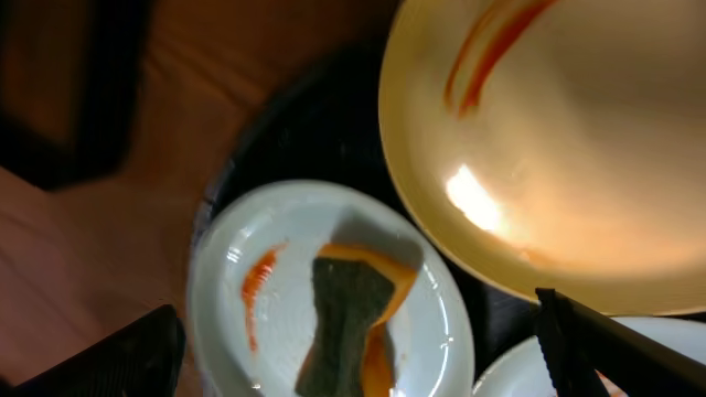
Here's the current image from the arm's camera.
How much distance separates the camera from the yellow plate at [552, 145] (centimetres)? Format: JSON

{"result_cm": 16.1}

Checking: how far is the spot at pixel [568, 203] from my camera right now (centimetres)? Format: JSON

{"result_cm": 16.4}

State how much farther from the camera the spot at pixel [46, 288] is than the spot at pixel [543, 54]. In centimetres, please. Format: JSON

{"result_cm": 19.2}

